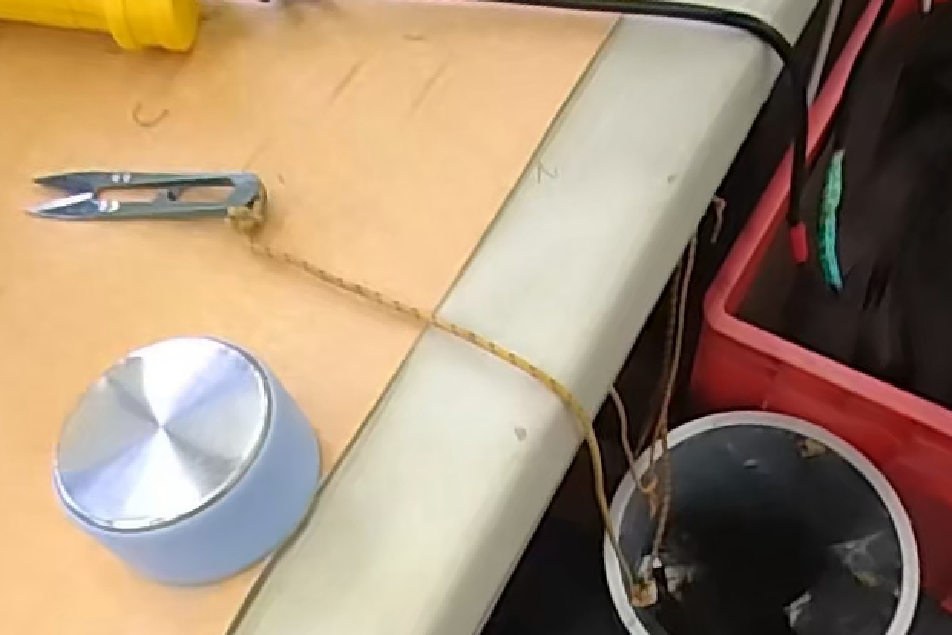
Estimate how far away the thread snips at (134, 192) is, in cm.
35.3
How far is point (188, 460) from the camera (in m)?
0.26
